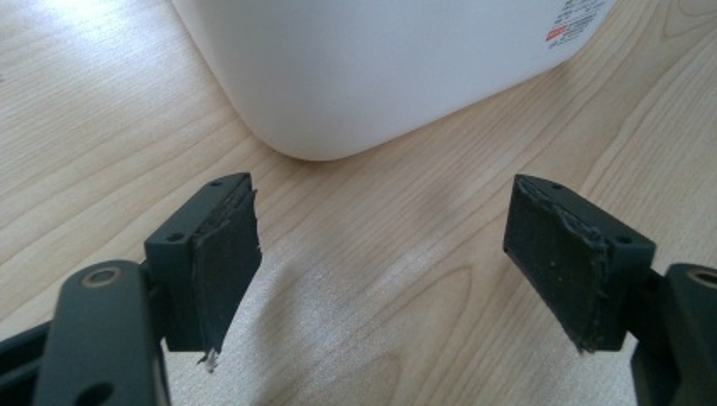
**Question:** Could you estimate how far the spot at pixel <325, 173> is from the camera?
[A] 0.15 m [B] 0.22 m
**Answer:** [A]

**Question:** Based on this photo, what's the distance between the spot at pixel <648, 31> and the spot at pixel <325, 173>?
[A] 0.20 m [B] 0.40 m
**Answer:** [A]

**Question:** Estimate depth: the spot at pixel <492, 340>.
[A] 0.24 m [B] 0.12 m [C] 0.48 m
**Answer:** [B]

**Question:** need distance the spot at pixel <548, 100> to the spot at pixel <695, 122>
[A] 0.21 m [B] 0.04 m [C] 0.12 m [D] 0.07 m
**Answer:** [D]

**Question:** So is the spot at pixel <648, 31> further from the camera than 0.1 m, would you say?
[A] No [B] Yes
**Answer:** [B]

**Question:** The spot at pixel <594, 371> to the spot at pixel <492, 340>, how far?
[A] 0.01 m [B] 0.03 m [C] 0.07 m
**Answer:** [B]

